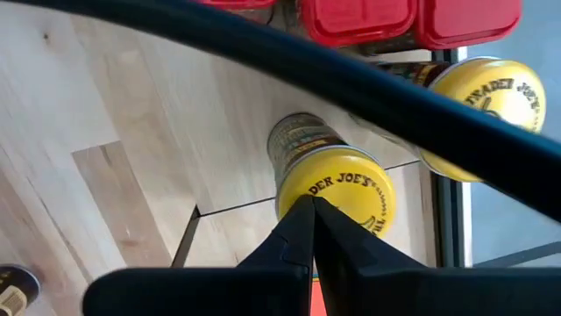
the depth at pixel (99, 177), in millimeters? about 253 millimeters
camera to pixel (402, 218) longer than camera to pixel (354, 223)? yes
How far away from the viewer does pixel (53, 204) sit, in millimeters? about 255 millimeters
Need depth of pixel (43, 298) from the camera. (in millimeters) about 283 millimeters
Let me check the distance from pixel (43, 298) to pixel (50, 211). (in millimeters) about 100 millimeters
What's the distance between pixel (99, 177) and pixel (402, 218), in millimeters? about 299 millimeters
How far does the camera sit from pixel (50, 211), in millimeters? about 257 millimeters
